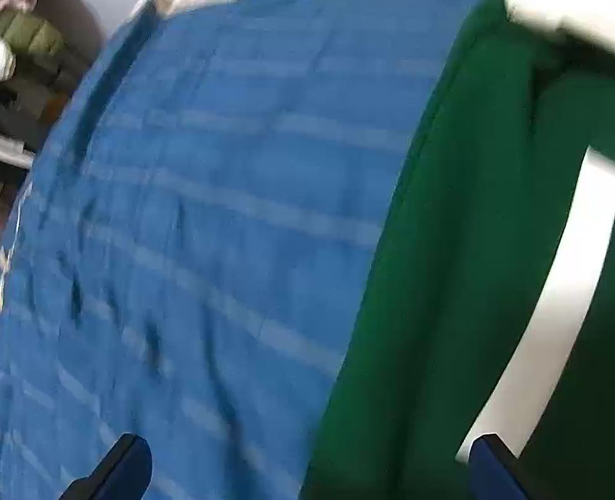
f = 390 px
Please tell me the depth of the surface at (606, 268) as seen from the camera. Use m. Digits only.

0.136

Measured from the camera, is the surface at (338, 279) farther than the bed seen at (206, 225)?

nope

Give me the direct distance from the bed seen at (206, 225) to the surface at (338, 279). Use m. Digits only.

0.108

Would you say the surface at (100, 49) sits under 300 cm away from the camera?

yep

